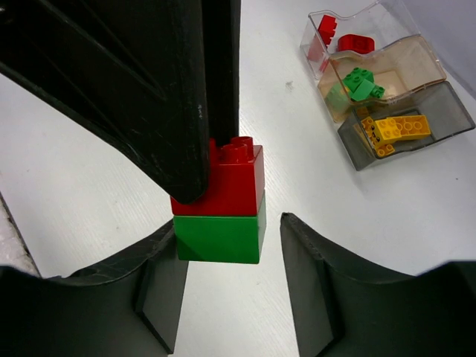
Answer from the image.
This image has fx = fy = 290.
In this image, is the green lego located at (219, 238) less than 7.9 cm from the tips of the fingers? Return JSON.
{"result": true}
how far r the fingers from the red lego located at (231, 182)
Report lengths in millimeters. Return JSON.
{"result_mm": 51}
